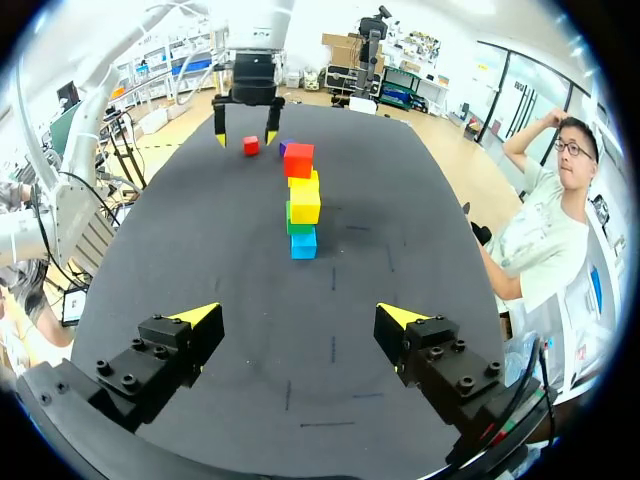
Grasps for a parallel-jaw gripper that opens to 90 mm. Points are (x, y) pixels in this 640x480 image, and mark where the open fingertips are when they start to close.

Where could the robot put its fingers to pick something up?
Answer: [[239, 149], [263, 147]]

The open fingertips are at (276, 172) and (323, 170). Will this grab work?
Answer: Yes

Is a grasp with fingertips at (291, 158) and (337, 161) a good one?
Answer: No

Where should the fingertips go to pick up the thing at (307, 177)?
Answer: [[281, 163], [322, 207]]

